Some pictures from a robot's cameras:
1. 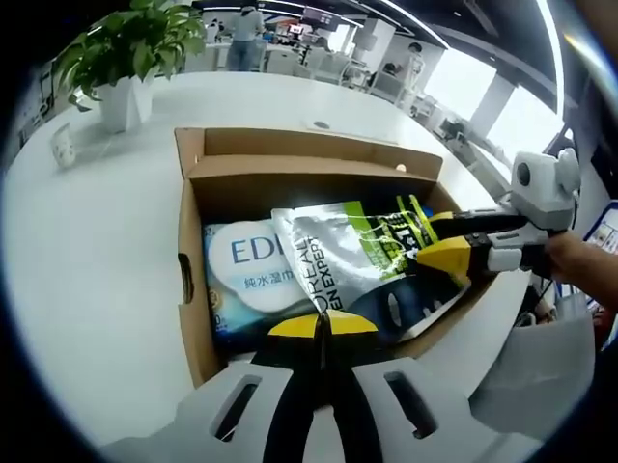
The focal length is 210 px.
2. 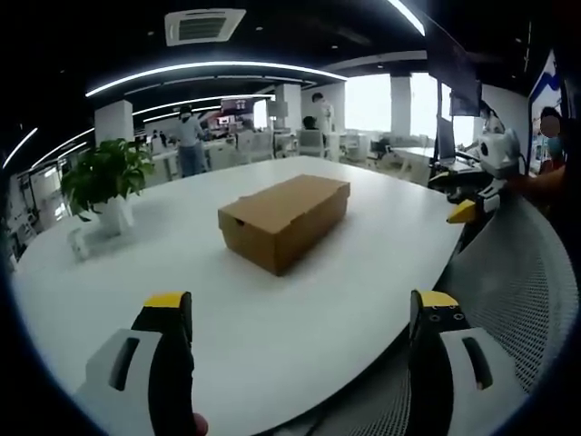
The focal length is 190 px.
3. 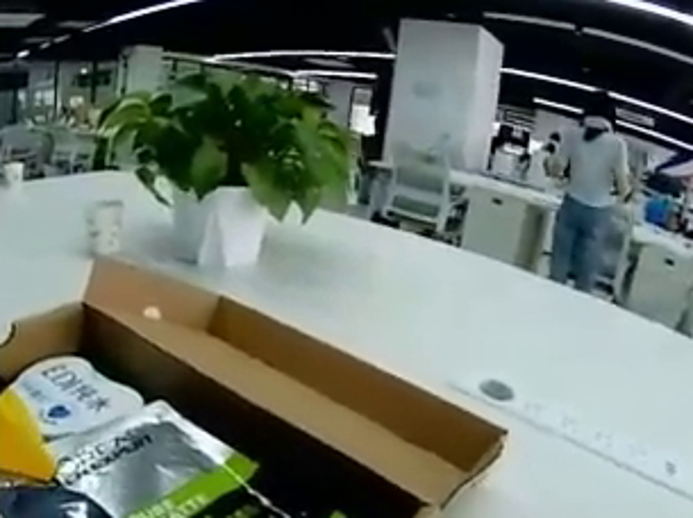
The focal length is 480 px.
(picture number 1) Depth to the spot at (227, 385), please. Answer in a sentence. Measured from the camera, the spot at (227, 385) is 4.6cm away.
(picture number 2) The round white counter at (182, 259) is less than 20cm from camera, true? no
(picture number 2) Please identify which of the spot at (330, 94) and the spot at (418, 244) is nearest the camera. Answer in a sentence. From the camera's viewpoint, the closer of the spot at (330, 94) and the spot at (418, 244) is the spot at (418, 244).
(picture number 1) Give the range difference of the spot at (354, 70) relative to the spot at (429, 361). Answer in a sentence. From the camera, the spot at (354, 70) is more distant than the spot at (429, 361) by 297.1cm.
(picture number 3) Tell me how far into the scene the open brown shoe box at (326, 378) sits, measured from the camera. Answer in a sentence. From the lens, the open brown shoe box at (326, 378) is about 38.9cm away.
